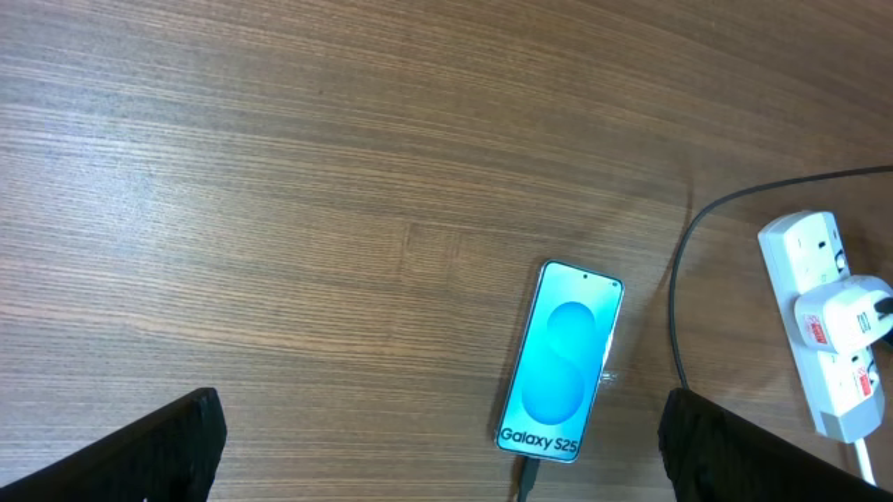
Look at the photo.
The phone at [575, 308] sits 34.1 centimeters from the camera.
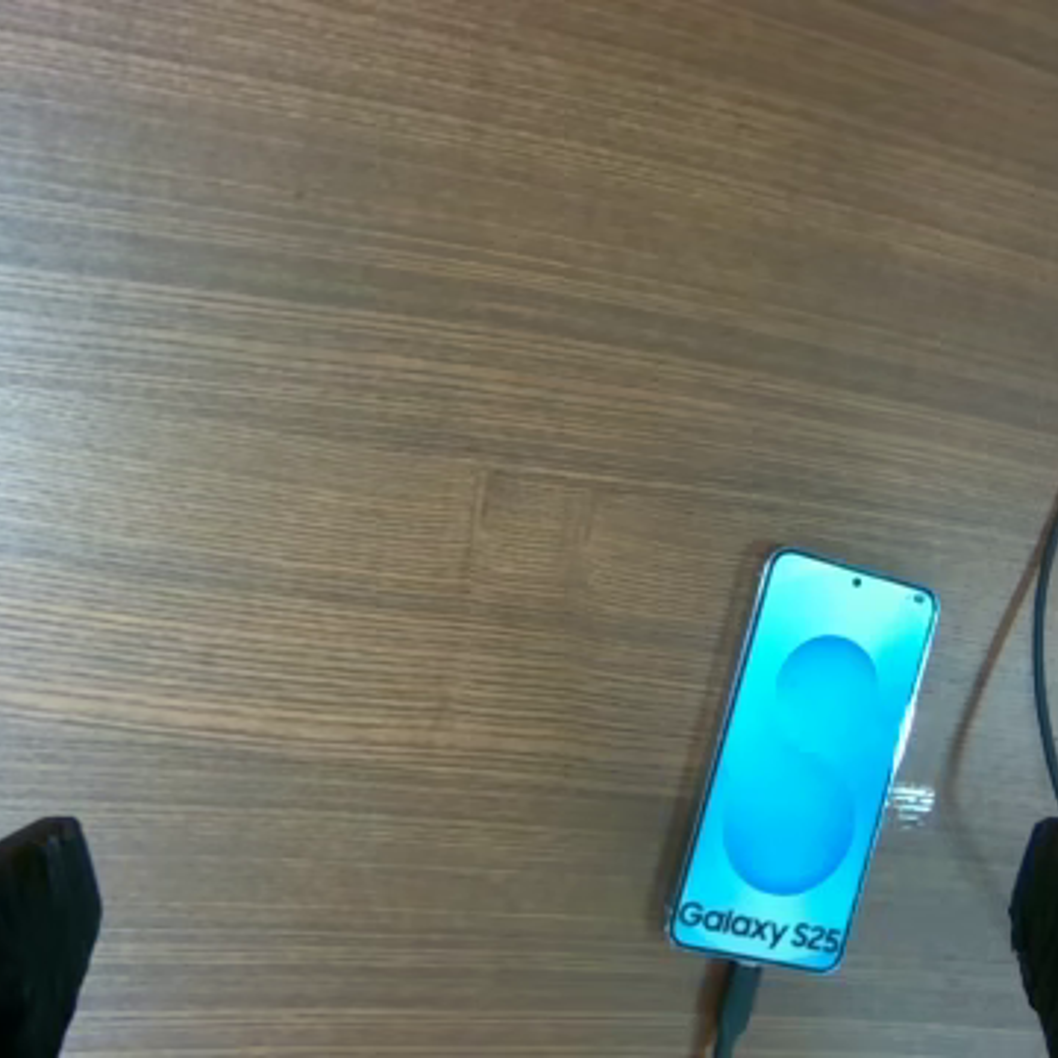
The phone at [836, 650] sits 34.1 centimeters from the camera.
